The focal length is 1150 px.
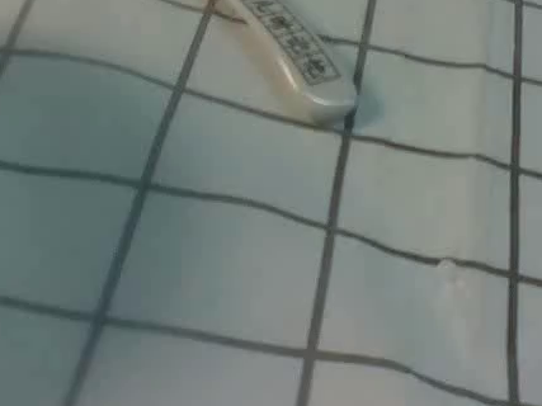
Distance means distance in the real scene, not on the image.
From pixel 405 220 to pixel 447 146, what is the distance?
0.032 m

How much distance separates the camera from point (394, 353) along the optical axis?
0.270m

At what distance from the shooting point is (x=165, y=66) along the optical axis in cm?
32.8

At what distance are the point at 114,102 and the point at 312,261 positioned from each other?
7.4cm

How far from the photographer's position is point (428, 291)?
284 millimetres

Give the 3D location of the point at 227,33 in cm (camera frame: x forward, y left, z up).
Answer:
(34.2, 1.3, 5.0)

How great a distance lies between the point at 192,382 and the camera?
25.8cm

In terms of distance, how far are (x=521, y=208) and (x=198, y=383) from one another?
10.4 centimetres

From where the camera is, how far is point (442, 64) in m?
0.345

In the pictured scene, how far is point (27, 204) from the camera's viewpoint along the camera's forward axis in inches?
11.32

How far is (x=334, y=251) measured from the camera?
28.9cm

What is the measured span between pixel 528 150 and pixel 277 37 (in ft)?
0.260

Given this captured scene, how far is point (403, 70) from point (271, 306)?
10.0 cm

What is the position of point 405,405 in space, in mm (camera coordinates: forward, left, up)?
(260, -30, -46)

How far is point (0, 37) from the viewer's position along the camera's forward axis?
0.328m

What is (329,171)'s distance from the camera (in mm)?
308

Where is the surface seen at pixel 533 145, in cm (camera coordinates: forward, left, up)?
(32.5, -7.5, 1.6)
